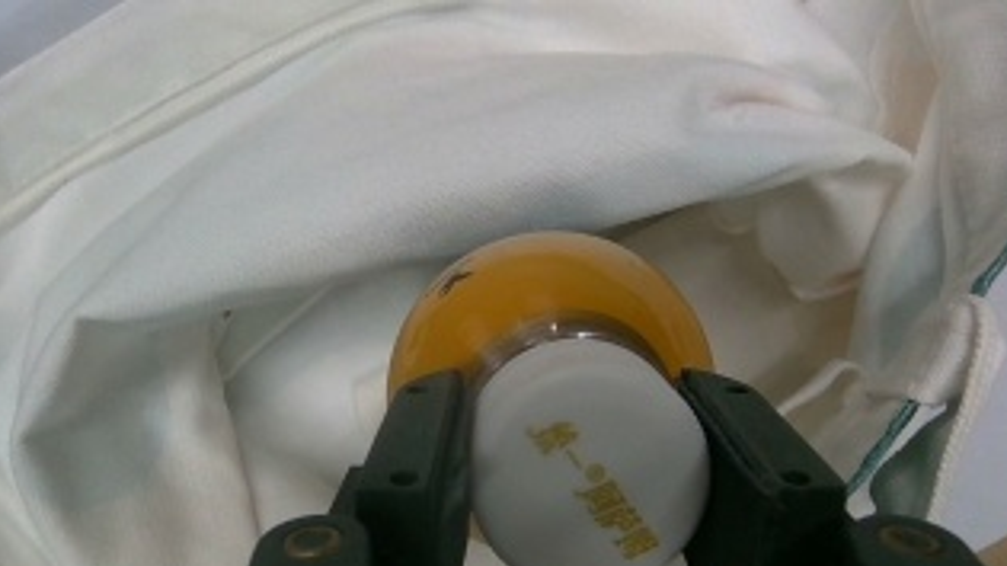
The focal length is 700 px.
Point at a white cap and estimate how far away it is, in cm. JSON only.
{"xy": [586, 433], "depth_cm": 8.8}
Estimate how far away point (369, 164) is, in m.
0.145
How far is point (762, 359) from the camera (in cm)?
24.7
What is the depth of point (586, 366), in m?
0.086
